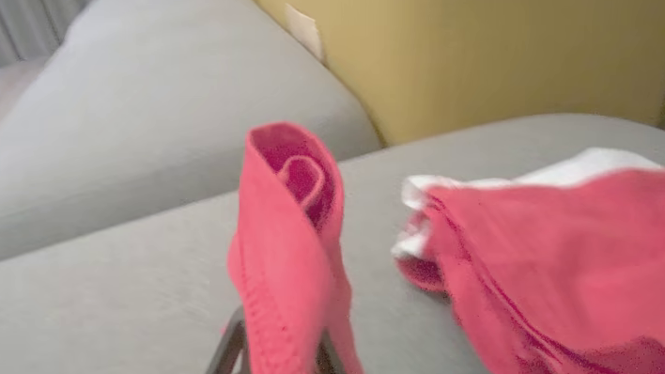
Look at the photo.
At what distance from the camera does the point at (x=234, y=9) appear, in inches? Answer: I'd say 43.3 inches.
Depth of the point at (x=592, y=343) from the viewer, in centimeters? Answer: The camera is 15.0 centimeters from the point at (x=592, y=343).
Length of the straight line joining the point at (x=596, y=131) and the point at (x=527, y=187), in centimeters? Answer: Approximately 21.0 centimeters.
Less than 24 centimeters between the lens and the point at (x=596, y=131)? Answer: no
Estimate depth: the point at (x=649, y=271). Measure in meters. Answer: It's roughly 0.174 meters from the lens.
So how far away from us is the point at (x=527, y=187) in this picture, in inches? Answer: The depth is 9.2 inches.
